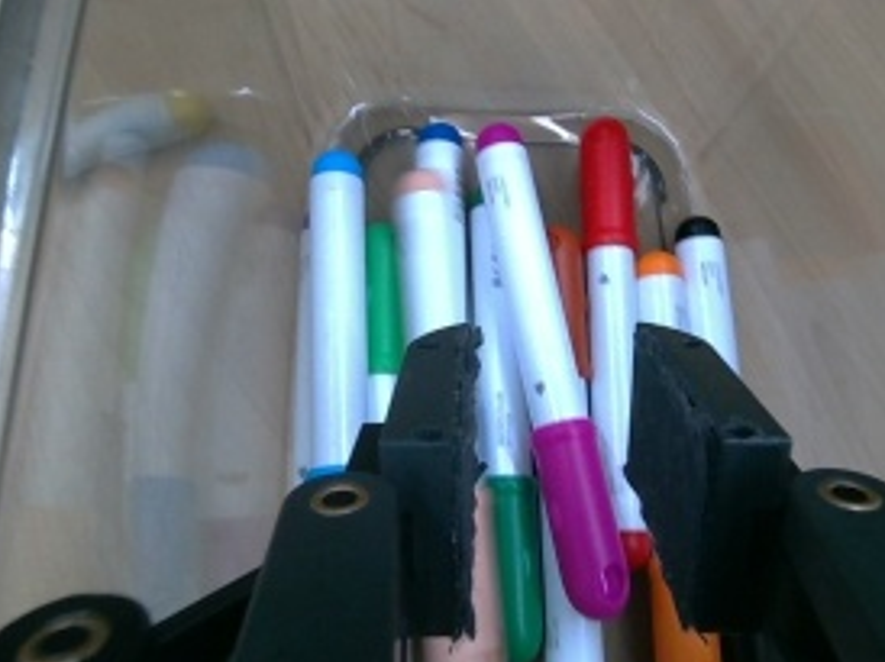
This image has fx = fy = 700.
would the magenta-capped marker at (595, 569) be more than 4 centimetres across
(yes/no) No
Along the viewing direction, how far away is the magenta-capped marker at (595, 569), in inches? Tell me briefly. The magenta-capped marker at (595, 569) is at a depth of 6.6 inches.
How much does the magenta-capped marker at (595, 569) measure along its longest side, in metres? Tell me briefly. The longest side of the magenta-capped marker at (595, 569) is approximately 0.048 metres.
